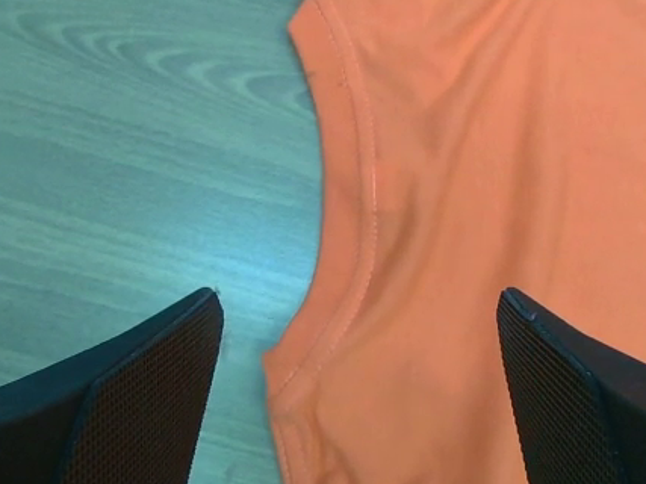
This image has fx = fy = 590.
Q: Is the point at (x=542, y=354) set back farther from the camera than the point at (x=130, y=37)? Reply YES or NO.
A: NO
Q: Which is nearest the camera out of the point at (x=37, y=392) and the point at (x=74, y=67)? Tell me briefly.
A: The point at (x=37, y=392), it seems.
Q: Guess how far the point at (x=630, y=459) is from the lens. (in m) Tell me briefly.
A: 0.070 meters, roughly.
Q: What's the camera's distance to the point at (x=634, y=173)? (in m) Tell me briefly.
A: Roughly 0.305 meters from the viewpoint.
